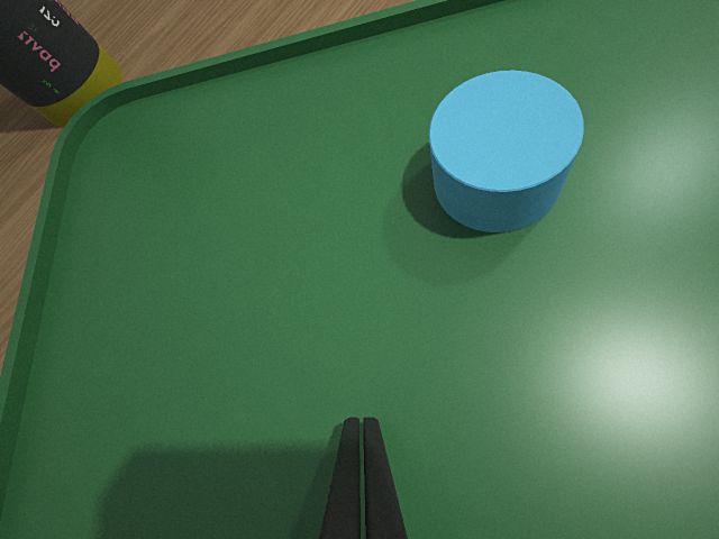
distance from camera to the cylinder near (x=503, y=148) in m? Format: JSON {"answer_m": 0.118}
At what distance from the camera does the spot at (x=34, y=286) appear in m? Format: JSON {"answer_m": 0.168}
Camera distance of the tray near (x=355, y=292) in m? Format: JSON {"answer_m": 0.142}
